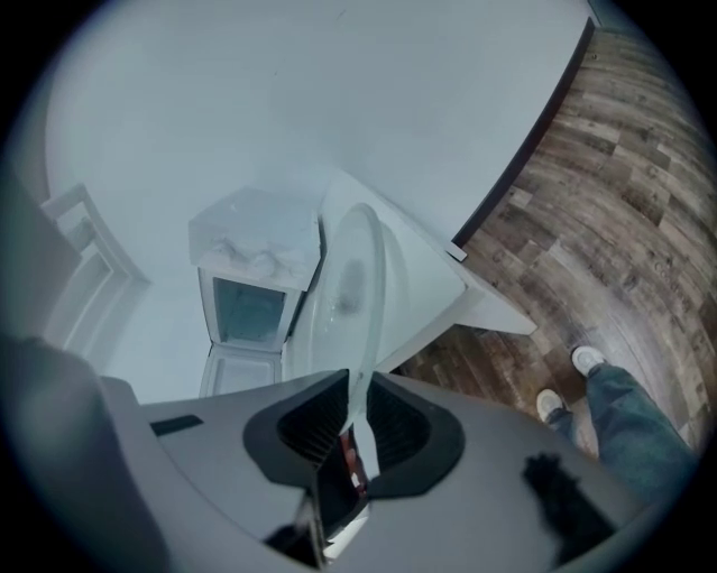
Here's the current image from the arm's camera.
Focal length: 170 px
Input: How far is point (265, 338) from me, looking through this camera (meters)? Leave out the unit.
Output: 0.541
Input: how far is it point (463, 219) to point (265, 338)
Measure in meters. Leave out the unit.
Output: 1.018
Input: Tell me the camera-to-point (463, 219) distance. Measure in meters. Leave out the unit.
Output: 0.732
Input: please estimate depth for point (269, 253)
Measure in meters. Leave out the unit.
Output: 0.267
